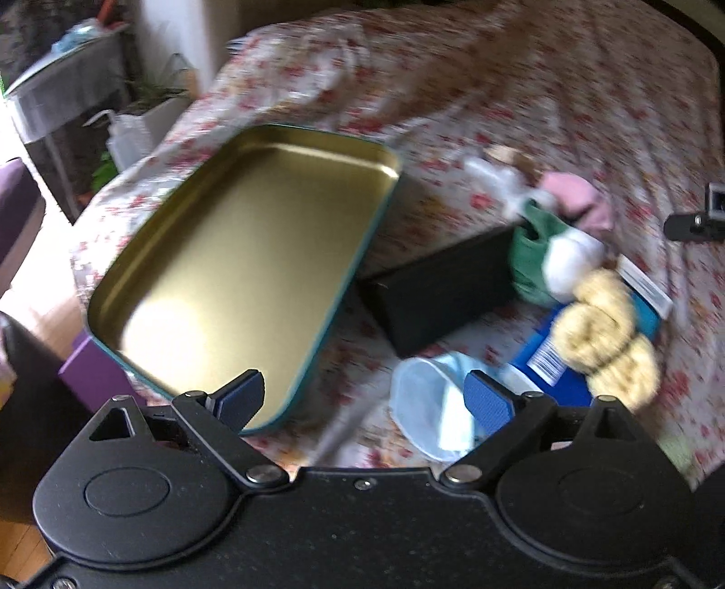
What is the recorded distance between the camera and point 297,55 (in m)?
0.36

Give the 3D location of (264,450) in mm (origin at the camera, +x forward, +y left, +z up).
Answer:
(210, 70, -107)

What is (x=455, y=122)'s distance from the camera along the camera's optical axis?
40.2 centimetres

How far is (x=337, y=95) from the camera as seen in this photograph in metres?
0.38

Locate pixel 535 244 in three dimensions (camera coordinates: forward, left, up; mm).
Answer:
(232, -129, 39)

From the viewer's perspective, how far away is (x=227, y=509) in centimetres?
4.7

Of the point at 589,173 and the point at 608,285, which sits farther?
the point at 589,173

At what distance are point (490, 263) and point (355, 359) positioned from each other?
0.13m

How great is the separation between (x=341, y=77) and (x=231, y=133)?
0.16 m

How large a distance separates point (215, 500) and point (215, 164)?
367 mm

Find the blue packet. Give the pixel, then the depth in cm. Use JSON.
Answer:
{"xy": [552, 367], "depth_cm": 20.1}

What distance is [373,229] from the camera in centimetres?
27.1

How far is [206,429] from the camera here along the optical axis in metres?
0.07

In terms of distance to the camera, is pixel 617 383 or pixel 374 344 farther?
pixel 374 344

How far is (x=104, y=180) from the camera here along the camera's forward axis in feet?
2.01

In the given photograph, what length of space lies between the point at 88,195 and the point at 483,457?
1.05 m

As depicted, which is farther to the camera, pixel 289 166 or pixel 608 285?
pixel 289 166

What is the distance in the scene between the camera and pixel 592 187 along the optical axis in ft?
0.84
